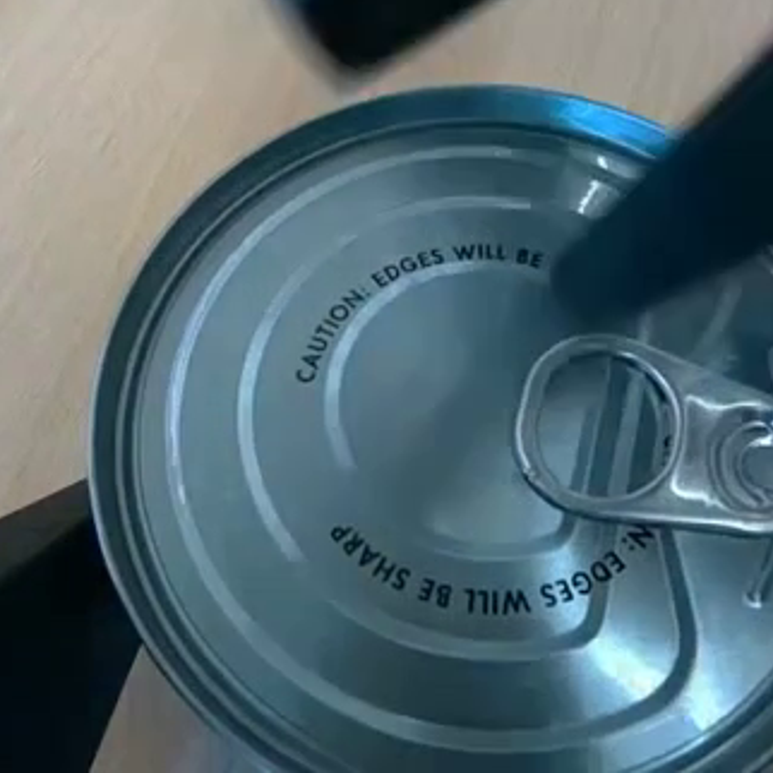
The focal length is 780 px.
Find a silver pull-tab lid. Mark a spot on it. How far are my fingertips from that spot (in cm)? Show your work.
Where the fingertips would meet: pixel (474, 485), depth ≈ 11.0 cm
Silver pull-tab lid: pixel (740, 481), depth ≈ 7.5 cm
Forward = object depth - fingertip depth = 7.5 - 11.0 = -3.5 cm
Right of the fingertips ≈ 2.3 cm
Down from the fingertips ≈ -0.6 cm
Total distance = √(forward² + right² + down²) = √((-3.5)² + 2.3² + (-0.6)²) = 4.2 cm
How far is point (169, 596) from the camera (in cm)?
7.3
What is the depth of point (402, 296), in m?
0.086
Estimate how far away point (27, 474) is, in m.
0.119
